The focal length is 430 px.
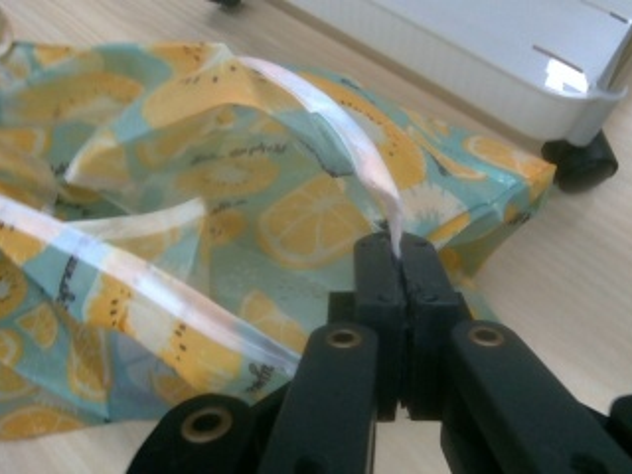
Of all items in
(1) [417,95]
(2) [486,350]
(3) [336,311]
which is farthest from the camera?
(1) [417,95]

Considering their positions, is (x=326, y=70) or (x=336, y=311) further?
(x=326, y=70)

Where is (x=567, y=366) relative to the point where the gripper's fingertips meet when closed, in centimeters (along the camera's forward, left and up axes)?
(10.0, -11.2, -6.1)

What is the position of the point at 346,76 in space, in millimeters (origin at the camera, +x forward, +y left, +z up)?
(329, -24, 124)

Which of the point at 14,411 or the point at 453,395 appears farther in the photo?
the point at 14,411

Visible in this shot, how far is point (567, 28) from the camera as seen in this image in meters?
0.27

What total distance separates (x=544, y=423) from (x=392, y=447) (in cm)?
18.3

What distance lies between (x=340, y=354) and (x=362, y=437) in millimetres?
17

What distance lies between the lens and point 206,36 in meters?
0.38

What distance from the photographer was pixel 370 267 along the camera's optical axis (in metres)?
0.09

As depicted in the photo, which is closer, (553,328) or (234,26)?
(553,328)

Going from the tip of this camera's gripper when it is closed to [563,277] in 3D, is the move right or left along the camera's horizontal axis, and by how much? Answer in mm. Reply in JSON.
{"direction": "right", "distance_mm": 122}

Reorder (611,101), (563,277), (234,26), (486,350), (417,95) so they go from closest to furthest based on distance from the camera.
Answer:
(486,350) → (611,101) → (563,277) → (417,95) → (234,26)

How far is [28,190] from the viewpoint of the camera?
8.42 inches

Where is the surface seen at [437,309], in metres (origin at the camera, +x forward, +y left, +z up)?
(0.077, -0.022, -0.013)

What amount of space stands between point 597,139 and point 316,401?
24.8 cm

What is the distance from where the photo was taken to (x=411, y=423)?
0.22m

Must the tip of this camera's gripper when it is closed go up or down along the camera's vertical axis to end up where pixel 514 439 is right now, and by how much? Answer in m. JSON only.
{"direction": "down", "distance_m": 0.018}

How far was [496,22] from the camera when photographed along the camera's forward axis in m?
0.28

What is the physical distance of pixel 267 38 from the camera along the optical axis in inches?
14.29

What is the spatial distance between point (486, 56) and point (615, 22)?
135mm

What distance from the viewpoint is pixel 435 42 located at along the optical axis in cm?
22.9

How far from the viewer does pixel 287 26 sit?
36.6 centimetres

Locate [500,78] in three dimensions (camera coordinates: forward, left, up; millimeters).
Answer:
(213, -95, 82)

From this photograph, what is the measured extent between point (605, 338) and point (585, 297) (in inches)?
0.93

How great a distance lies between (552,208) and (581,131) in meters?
0.05

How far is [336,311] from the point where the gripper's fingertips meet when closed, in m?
0.03
